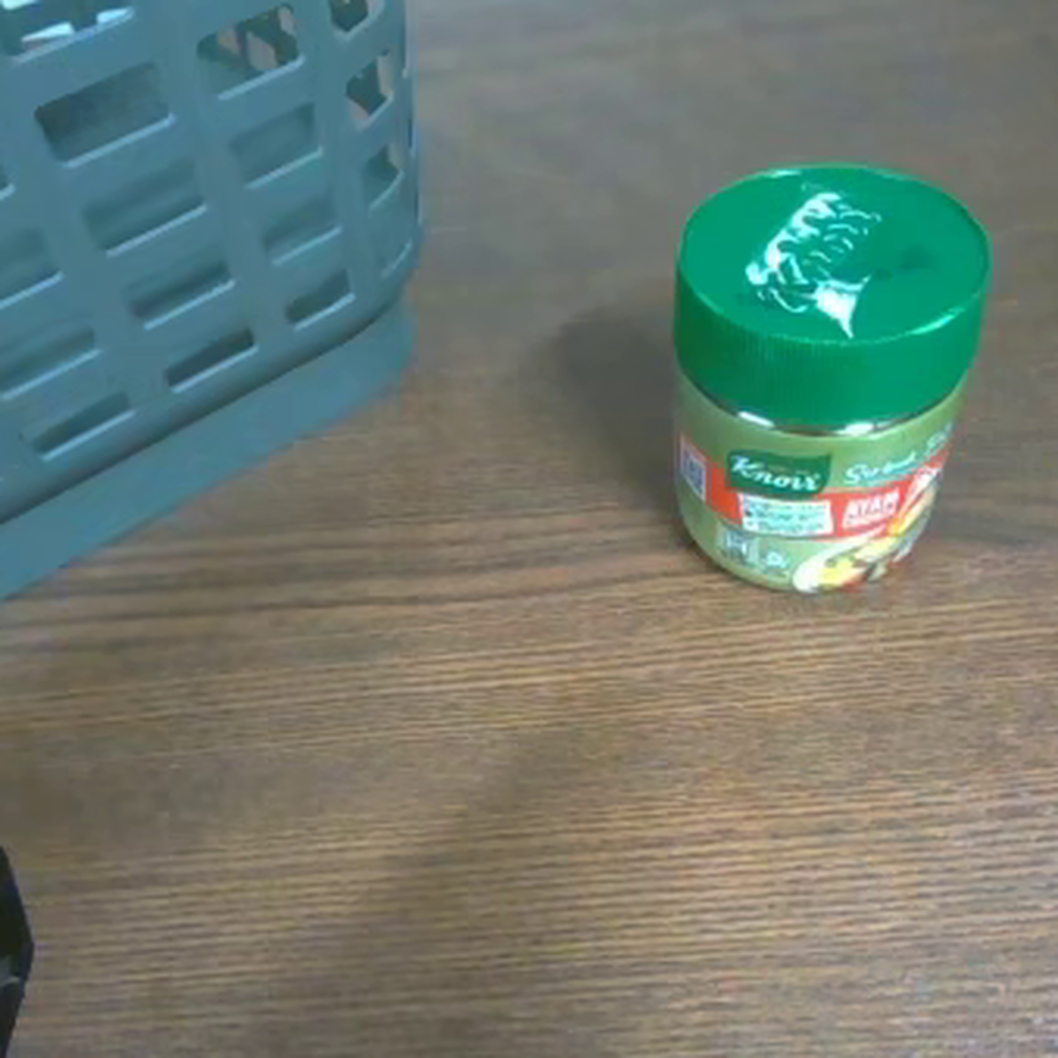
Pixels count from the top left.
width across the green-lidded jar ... 2.4 in.
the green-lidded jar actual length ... 4.0 in.
